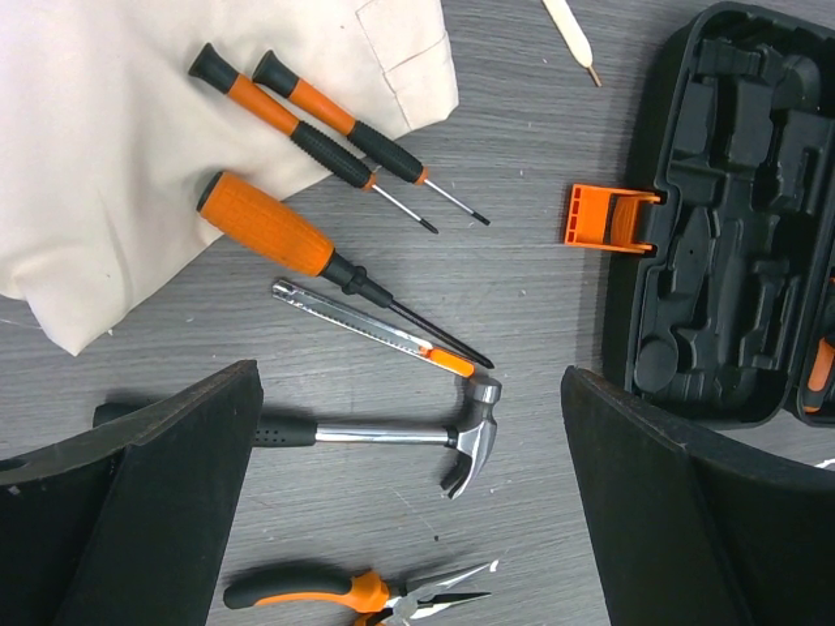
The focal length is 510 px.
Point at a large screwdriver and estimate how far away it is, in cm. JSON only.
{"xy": [253, 218], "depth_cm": 23.4}
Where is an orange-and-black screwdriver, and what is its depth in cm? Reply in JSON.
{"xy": [210, 65], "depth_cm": 21.4}
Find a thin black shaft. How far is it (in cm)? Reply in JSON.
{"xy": [395, 305], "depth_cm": 27.9}
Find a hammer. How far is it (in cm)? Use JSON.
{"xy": [471, 437], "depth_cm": 30.1}
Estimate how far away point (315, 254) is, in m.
0.249
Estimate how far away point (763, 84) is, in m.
0.303
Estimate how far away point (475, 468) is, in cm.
30.6
